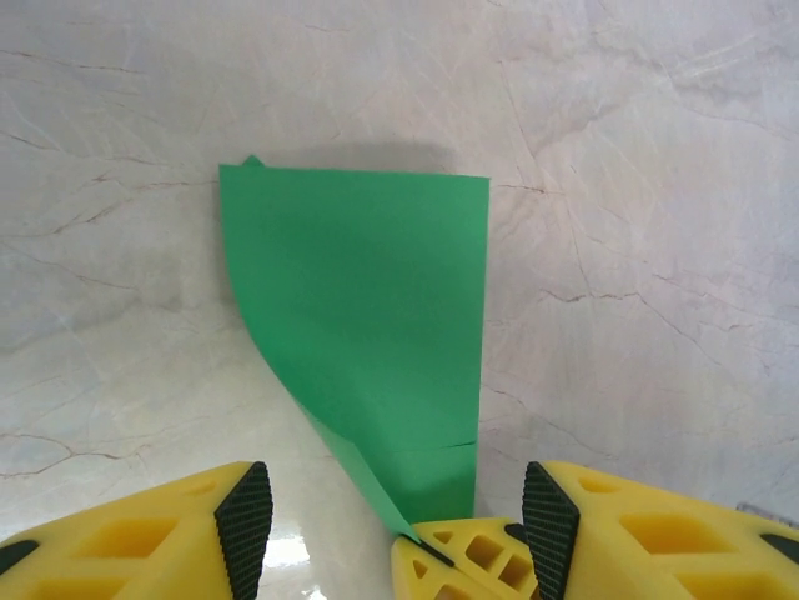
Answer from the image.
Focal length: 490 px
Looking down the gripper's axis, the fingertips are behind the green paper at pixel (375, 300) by 0.091 meters.
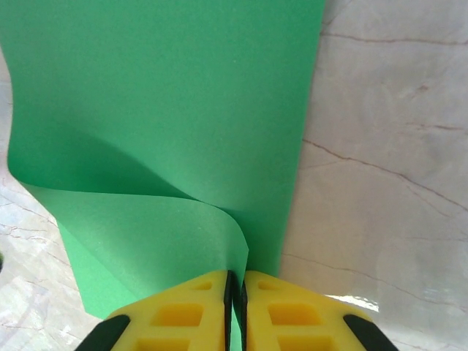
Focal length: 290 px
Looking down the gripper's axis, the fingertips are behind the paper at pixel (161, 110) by 0.009 meters.
